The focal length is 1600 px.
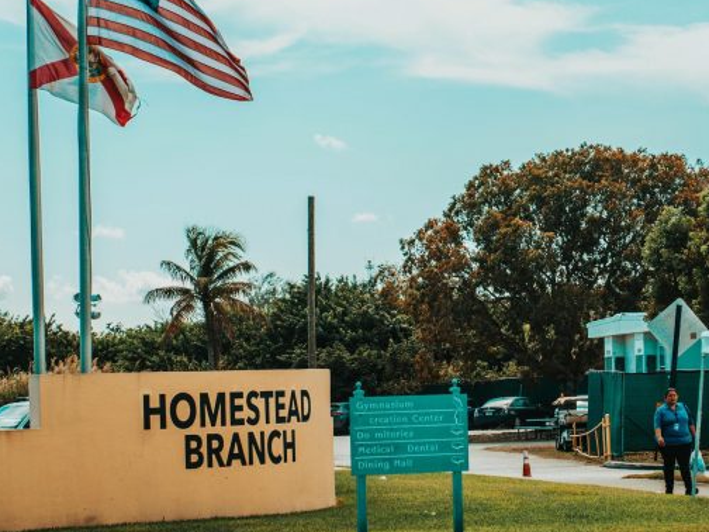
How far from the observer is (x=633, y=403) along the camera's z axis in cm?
3632

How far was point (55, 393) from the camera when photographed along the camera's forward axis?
716 inches

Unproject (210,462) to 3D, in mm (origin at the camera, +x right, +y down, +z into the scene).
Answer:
(-1692, 2313, 19063)

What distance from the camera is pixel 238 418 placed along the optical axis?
19398 millimetres

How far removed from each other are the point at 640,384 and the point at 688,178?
2030 centimetres

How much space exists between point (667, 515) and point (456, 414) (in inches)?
144

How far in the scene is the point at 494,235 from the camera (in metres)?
54.9

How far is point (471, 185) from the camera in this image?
56.2 metres

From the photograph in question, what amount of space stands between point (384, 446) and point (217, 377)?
461cm

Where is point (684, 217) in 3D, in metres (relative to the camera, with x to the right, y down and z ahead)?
(8.46, -1.25, 40.60)

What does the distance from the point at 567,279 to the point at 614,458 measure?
19701 mm

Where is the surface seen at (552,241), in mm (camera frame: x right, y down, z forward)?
(6760, -843, 54504)

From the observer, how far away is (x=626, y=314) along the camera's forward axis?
43.4 meters

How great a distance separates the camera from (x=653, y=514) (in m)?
18.0

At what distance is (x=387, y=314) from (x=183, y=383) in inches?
1934

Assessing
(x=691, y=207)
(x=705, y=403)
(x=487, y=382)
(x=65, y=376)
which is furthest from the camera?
(x=487, y=382)

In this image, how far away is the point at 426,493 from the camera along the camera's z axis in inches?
880

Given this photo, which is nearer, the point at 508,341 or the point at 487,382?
the point at 508,341

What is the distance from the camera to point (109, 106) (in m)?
19.7

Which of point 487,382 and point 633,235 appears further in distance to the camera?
point 487,382

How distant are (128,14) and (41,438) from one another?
4.90m

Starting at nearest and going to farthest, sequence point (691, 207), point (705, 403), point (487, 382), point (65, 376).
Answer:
point (65, 376), point (705, 403), point (691, 207), point (487, 382)
